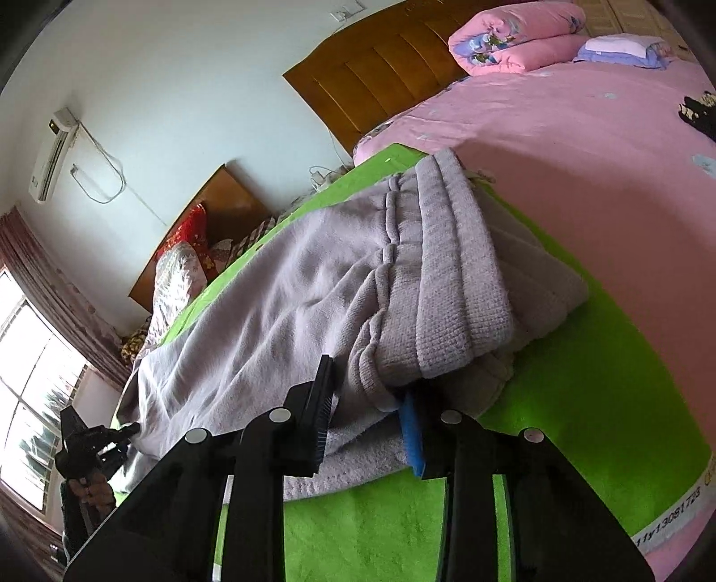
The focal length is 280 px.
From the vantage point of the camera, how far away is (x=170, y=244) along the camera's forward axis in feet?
4.833

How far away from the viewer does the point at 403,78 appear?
107.4cm

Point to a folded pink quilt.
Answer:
[505, 35]

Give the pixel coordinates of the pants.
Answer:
(291, 291)

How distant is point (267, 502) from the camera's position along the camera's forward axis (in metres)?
0.045

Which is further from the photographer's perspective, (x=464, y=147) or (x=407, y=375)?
(x=464, y=147)

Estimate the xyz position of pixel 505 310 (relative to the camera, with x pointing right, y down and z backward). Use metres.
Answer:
(0.047, 0.004, -0.081)

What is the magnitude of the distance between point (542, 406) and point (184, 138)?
191.9 cm

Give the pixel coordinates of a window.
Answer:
[27,381]

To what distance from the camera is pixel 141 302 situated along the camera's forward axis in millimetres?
1891

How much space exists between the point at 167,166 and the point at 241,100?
2.122ft

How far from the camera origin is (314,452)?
0.066 meters

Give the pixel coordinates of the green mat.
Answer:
[603,403]

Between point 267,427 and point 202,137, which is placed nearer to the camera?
point 267,427

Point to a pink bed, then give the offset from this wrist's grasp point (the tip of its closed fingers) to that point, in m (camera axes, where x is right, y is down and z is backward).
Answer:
[559,134], offset (0.339, -0.311, -0.187)

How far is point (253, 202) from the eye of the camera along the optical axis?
155.6 cm

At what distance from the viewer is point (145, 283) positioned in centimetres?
179.0

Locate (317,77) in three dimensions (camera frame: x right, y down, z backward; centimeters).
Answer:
(-20.3, -111.9, -109.2)

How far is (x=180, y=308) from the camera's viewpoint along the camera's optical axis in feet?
4.063

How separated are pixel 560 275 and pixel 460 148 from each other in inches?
19.47

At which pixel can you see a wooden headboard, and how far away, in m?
(381, 75), 1.073 m

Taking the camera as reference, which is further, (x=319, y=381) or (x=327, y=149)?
(x=327, y=149)

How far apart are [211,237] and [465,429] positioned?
6.264 feet
